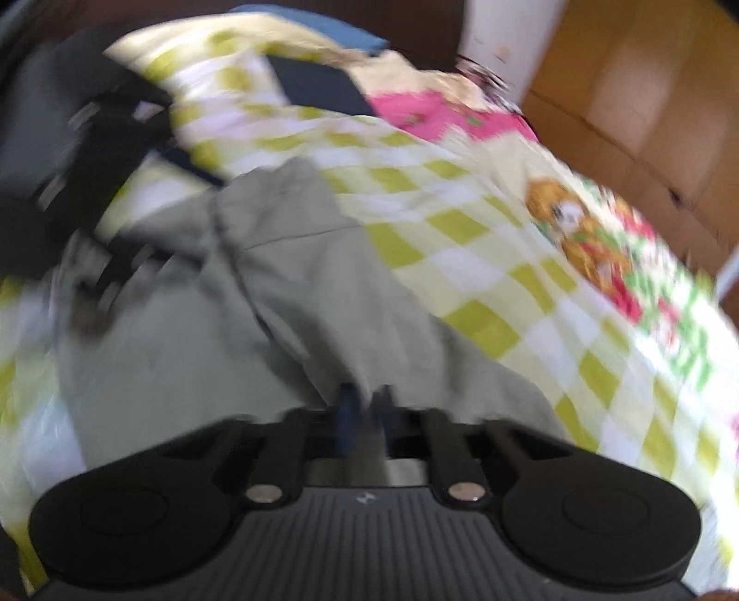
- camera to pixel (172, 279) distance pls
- 19.1 cm
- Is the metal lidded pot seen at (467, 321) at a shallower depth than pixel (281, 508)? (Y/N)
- I don't see any metal lidded pot in this image.
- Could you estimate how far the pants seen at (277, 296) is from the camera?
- 16.8 cm
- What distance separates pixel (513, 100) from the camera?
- 174.8 cm
